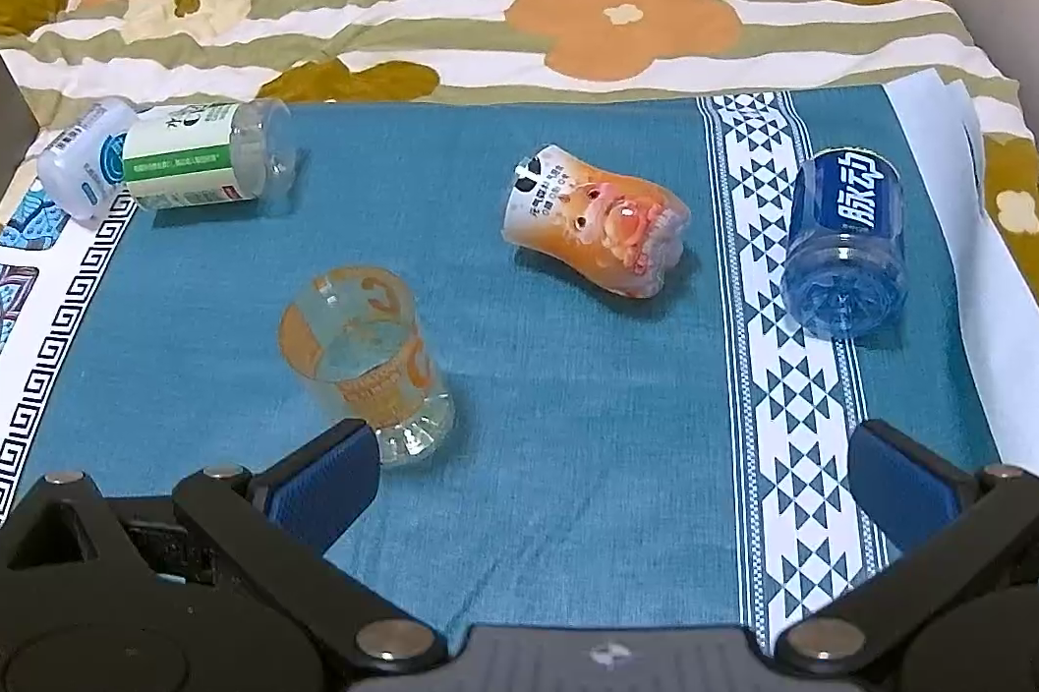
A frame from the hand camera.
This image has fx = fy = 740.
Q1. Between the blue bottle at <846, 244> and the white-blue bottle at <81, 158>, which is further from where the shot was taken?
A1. The white-blue bottle.

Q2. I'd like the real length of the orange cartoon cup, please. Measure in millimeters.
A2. About 96mm, I think.

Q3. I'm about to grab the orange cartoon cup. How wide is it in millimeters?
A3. Maybe 54mm.

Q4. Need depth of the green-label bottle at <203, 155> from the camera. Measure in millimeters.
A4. 394mm.

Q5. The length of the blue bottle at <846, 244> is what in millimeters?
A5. I'd say 104mm.

